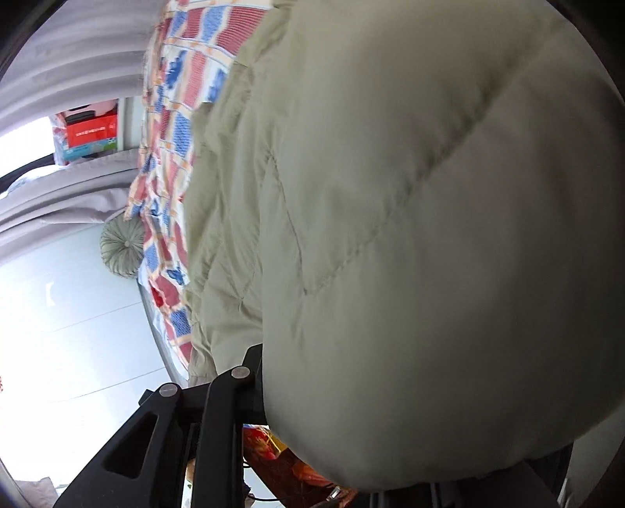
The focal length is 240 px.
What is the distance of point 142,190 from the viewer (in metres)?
0.836

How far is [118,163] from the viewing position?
892 mm

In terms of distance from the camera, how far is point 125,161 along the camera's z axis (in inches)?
36.18

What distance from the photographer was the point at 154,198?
0.743m

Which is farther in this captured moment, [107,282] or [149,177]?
[107,282]

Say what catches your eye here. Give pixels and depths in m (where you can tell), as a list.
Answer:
- round pleated cushion [121,244]: 0.987 m
- jacket [430,235]

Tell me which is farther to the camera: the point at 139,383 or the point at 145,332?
the point at 145,332

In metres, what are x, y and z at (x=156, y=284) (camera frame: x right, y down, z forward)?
(-0.584, 0.067, 0.811)

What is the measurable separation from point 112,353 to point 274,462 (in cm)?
107.4

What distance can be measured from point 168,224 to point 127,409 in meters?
0.875

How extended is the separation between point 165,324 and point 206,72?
2.832 feet

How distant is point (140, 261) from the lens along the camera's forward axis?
1016 millimetres

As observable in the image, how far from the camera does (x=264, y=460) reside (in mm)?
1058

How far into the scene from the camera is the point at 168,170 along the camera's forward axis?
0.565 metres

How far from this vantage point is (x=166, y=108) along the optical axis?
0.433 metres

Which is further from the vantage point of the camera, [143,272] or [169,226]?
[143,272]

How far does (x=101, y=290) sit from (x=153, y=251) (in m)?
0.538

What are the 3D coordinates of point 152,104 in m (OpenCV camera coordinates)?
(-0.526, -0.561, 0.559)
